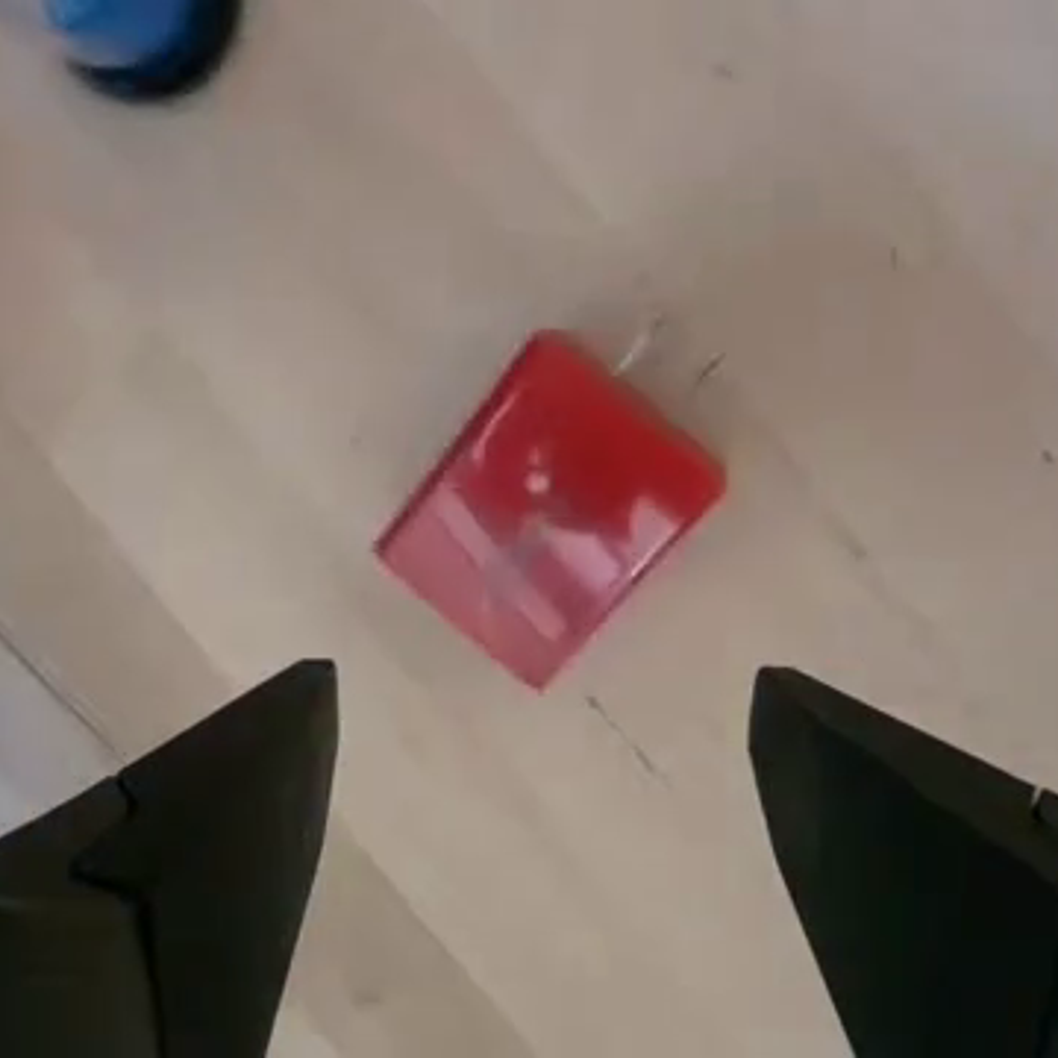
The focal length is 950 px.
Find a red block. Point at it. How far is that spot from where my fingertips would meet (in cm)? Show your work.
Where the fingertips would meet: pixel (540, 705), depth: about 11.0 cm
Red block: pixel (548, 545), depth: about 18.0 cm
Forward = object depth - fingertip depth = 18.0 - 11.0 = 7.0 cm
Right of the fingertips: about 0.8 cm
Down from the fingertips: about -1.8 cm
Distance = sqrt(forward^2 + right^2 + down^2) = sqrt(7.0^2 + 0.8^2 + (-1.8)^2) = 7.3 cm
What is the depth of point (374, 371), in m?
0.211
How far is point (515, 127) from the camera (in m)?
0.191
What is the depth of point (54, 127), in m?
0.219
